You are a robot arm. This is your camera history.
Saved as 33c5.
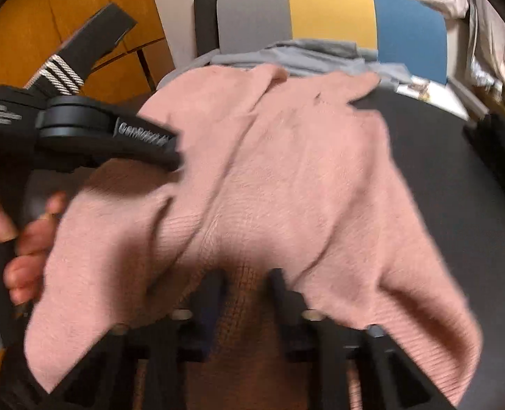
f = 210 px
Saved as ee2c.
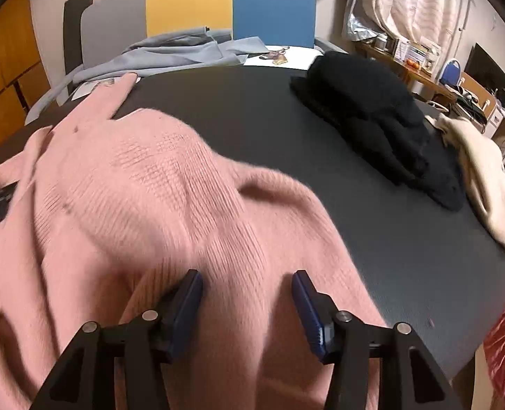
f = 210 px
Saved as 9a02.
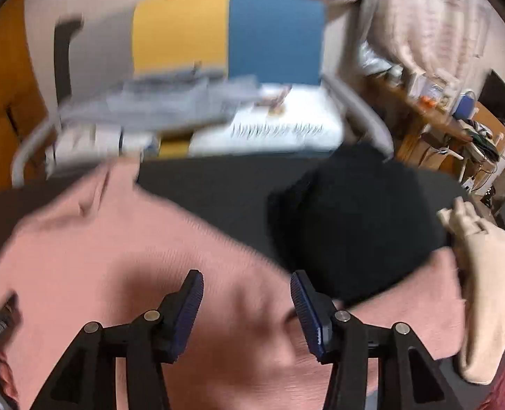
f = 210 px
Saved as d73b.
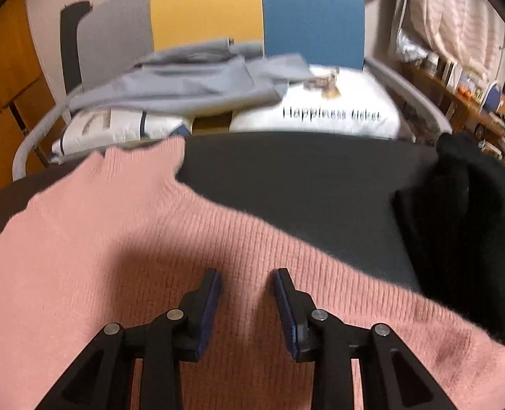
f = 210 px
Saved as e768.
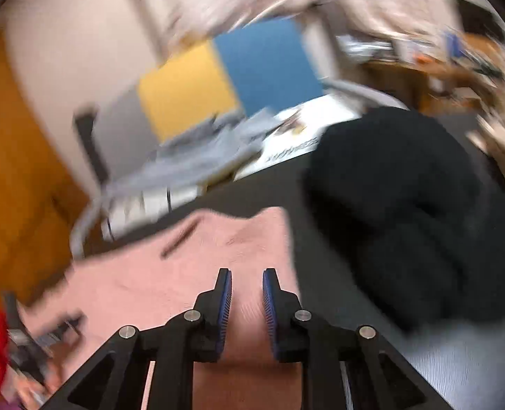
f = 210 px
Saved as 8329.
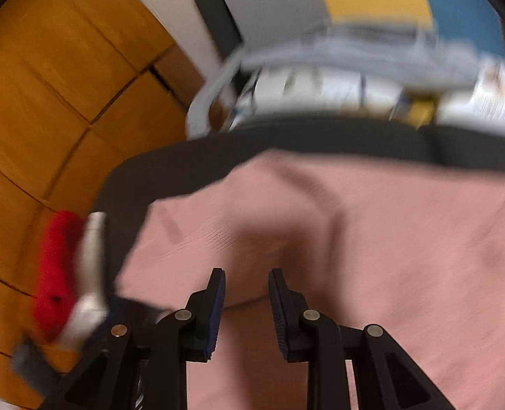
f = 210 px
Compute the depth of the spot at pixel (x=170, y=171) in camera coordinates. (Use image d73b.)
Around 17.0 centimeters.
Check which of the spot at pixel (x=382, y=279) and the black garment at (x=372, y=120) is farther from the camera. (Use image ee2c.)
The black garment at (x=372, y=120) sits farther back.
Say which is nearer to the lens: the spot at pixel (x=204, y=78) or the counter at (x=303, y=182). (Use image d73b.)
The counter at (x=303, y=182) is closest.
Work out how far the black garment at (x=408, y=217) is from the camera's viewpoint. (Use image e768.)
Maybe 13.9 centimeters.
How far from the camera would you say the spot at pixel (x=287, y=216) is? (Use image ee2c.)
Around 14.3 centimeters.
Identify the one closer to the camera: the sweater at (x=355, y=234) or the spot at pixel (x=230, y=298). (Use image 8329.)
Closer: the sweater at (x=355, y=234)
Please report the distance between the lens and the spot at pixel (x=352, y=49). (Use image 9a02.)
80.8 centimeters.
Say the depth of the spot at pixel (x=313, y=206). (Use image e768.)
25.7 centimeters.
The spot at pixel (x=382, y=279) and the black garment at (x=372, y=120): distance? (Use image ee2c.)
~18.6 centimeters
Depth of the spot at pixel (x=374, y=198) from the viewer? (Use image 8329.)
Approximately 16.4 centimeters.
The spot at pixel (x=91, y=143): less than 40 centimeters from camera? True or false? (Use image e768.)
False.
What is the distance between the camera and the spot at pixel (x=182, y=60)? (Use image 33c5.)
Close to 126.8 centimeters.
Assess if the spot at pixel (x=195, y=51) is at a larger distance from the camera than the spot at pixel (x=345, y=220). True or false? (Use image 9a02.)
True.
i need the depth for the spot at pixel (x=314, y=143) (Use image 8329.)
Roughly 27.2 centimeters from the viewpoint.
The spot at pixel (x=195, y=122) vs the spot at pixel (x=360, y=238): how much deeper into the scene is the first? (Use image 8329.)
Just about 42.8 centimeters.
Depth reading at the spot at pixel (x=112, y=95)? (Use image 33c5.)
87.5 centimeters, roughly.
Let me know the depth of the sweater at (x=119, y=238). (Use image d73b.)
Looks like 13.4 centimeters.
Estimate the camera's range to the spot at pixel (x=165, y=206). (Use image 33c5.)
Somewhere near 13.9 centimeters.
